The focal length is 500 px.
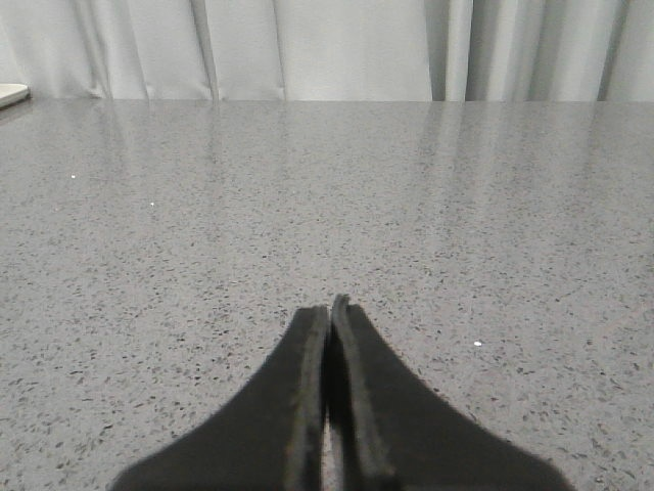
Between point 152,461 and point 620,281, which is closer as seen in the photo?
point 152,461

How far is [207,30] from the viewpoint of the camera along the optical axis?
629mm

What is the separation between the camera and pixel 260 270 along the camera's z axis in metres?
0.285

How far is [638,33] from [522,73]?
153 mm

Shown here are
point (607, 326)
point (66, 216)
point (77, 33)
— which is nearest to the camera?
point (607, 326)

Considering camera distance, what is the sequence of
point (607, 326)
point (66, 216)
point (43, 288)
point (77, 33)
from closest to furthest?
point (607, 326)
point (43, 288)
point (66, 216)
point (77, 33)

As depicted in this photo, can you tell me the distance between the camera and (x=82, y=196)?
1.254ft

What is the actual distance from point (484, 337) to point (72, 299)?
0.207 m

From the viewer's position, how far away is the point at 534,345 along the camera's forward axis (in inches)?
8.99

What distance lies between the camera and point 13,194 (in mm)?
385

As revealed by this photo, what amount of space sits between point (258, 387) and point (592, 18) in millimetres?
693

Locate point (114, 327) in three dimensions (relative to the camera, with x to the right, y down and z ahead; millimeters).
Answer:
(-101, 50, 240)

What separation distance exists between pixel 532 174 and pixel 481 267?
6.74 inches

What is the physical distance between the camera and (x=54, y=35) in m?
0.644

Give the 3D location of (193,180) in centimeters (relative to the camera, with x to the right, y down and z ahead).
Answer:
(-11.0, -3.5, 41.2)

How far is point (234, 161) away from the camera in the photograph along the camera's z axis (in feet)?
1.496

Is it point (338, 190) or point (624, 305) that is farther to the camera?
point (338, 190)

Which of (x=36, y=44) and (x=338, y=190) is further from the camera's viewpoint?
(x=36, y=44)

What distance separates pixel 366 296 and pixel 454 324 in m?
0.047

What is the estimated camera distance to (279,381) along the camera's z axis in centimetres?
8.2

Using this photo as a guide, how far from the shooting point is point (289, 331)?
0.344 feet

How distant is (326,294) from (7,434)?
0.482 feet

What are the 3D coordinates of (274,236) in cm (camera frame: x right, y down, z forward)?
(-3.4, 0.9, 32.2)
